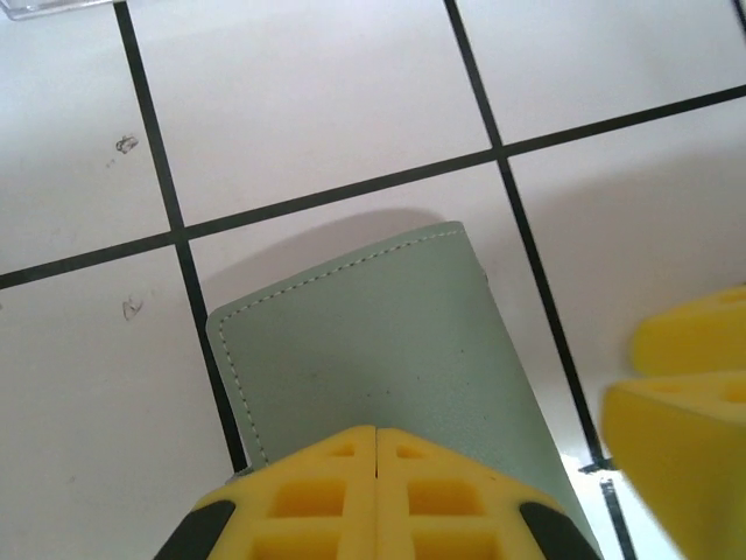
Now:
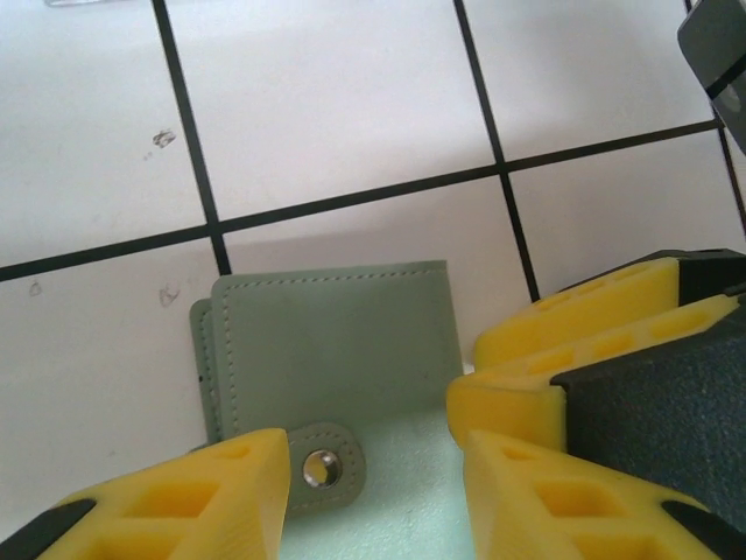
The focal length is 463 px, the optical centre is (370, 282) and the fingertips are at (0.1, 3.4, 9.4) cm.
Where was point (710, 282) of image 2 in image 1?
out of view
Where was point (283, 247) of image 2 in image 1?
[254, 251]
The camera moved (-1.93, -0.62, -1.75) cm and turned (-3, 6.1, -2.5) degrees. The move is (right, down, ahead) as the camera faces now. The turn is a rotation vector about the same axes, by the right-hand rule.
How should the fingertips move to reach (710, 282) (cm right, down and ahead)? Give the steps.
Match in image 1: out of view, so can't triangulate
Depth by eye ~ 12.1 cm
Right of the camera = (x - centre x) * depth / focal length = (710 - 370) * 12.1 / 463 = 8.9 cm
Down from the camera = (y - centre y) * depth / focal length = (282 - 282) * 12.1 / 463 = 0.0 cm
From the fingertips = (right, down, depth) - fingertips = (8.9, 0.0, 12.1) - (0.1, 3.4, 9.4) = (8.8, -3.4, 2.7) cm
Between the fingers? no
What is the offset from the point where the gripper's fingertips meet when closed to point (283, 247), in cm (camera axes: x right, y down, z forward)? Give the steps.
Match in image 1: (254, 251)
Lens distortion: small
Corrected for the turn = (254, 251) rotated by (3, -6.1, 2.5) degrees = (201, 219)
Disparity in x = 201 - 283 = -82 px
Pixels from centre = 201 - 370 = -169 px
Depth = (focal length * move right - pixels from centre * move ahead) / disparity = (463 * (-1.93) - (-169) * (-1.75)) / (-82) = (-893.59 - 295.75) / (-82) = -1189.34 / (-82) = 14.5 cm
Right of the camera = (x - centre x) * depth / focal length = (283 - 370) * 14.5 / 463 = -2.7 cm
Down from the camera = (y - centre y) * depth / focal length = (247 - 282) * 14.5 / 463 = -1.1 cm
From the fingertips = (right, down, depth) - fingertips = (-2.7, -1.1, 14.5) - (0.1, 3.4, 9.4) = (-2.8, -4.5, 5.1) cm
Between the fingers? no
